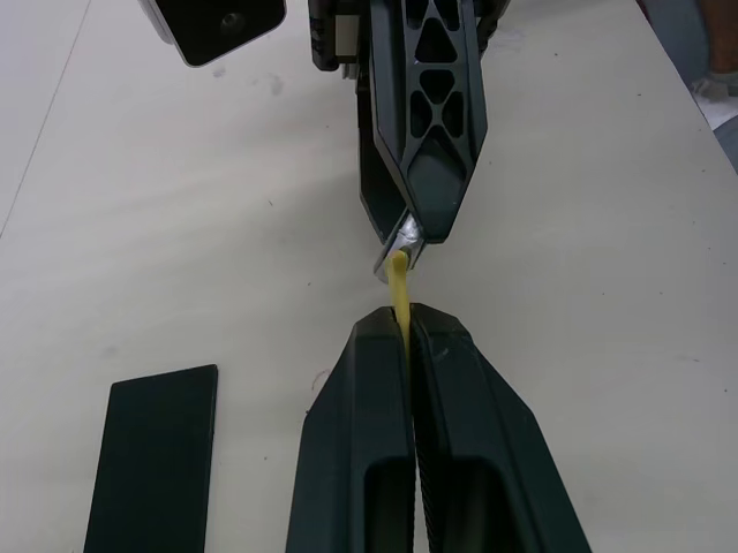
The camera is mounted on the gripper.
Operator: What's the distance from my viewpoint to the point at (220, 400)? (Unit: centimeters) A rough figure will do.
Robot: Its depth is about 22 cm.
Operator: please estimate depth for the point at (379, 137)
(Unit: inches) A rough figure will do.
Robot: I'd estimate 4 in.
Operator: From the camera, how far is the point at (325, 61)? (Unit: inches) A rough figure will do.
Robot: Estimated at 6 in.
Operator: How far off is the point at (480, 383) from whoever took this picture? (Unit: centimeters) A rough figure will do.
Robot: 7 cm from the camera.
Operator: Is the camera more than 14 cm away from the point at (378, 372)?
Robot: No.
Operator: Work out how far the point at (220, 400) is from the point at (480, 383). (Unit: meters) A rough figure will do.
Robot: Looks like 0.18 m.
